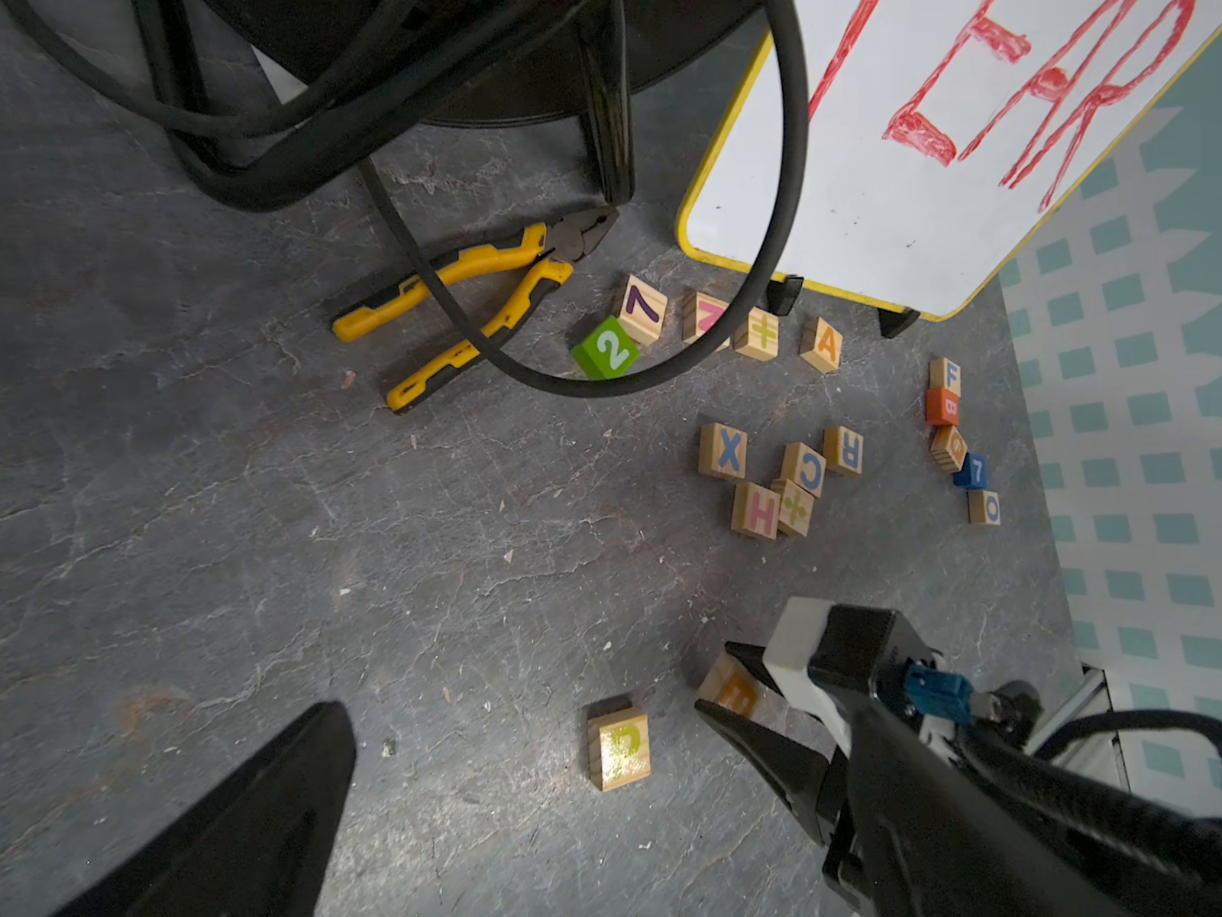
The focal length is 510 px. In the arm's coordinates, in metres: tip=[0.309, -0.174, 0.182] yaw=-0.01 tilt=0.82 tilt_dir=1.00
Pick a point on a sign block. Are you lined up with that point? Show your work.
Sign block: pixel (643, 303)
Spot straight below the gripper: (415, 627)
Gap right in the picture ≈ 0.119 m
Gap up in the picture ≈ 0.172 m
Picture right, in the arm's axes = (cos(yaw), sin(yaw)) = (cos(-0.01), sin(-0.01)) = (1.000, -0.010)
Picture up, in the arm's axes = (-sin(yaw), cos(yaw)) = (0.010, 1.000)
Move = gap right × picture right + gap up × picture up = 0.119 × (1.000, -0.010) + 0.172 × (0.010, 1.000) = (0.121, 0.171) m
New position = tip + move = (0.309, -0.174) + (0.121, 0.171) = (0.430, -0.003) m
Distance to move = √(0.121² + 0.171²) = 0.209 m
Lined up (within 0.02 m)? 0.209 ≥ 0.02, so no
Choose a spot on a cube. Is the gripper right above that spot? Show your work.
Cube: pixel (607, 351)
Spot straight below the gripper: (415, 627)
Gap right in the picture ≈ 0.094 m
Gap up in the picture ≈ 0.138 m
Picture right, in the arm's axes = (cos(yaw), sin(yaw)) = (cos(-0.01), sin(-0.01)) = (1.000, -0.010)
Picture up, in the arm's axes = (-sin(yaw), cos(yaw)) = (0.010, 1.000)
Move = gap right × picture right + gap up × picture up = 0.094 × (1.000, -0.010) + 0.138 × (0.010, 1.000) = (0.095, 0.137) m
New position = tip + move = (0.309, -0.174) + (0.095, 0.137) = (0.404, -0.037) m
Distance to move = √(0.095² + 0.137²) = 0.167 m
Lined up (within 0.02 m)? 0.167 ≥ 0.02, so no
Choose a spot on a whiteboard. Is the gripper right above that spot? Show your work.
Whiteboard: pixel (974, 103)
Spot straight below the gripper: (415, 627)
Gap right in the picture ≈ 0.289 m
Gap up in the picture ≈ 0.289 m
Picture right, in the arm's axes = (cos(yaw), sin(yaw)) = (cos(-0.01), sin(-0.01)) = (1.000, -0.010)
Picture up, in the arm's axes = (-sin(yaw), cos(yaw)) = (0.010, 1.000)
Move = gap right × picture right + gap up × picture up = 0.289 × (1.000, -0.010) + 0.289 × (0.010, 1.000) = (0.292, 0.286) m
New position = tip + move = (0.309, -0.174) + (0.292, 0.286) = (0.601, 0.112) m
Distance to move = √(0.292² + 0.286²) = 0.409 m
Lined up (within 0.02 m)? 0.409 ≥ 0.02, so no
